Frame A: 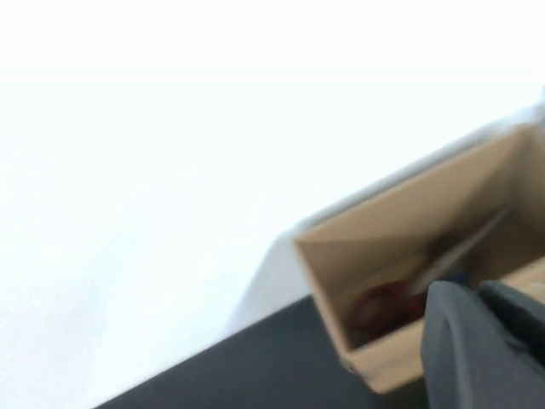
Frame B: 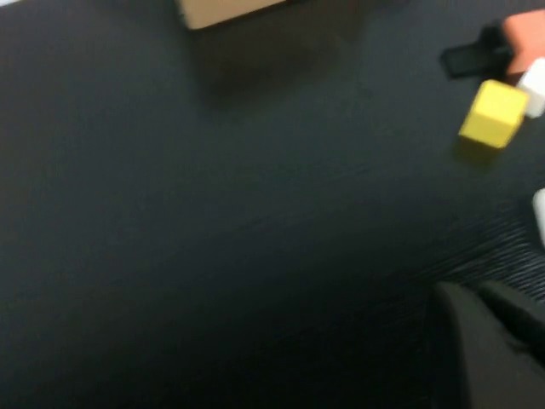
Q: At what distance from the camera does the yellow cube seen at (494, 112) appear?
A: 42.2 cm.
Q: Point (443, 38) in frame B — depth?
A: 49.3 cm.
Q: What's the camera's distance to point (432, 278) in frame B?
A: 40.0 cm.
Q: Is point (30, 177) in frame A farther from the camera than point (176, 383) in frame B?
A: No.
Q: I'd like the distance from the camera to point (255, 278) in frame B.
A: 41.4 cm.
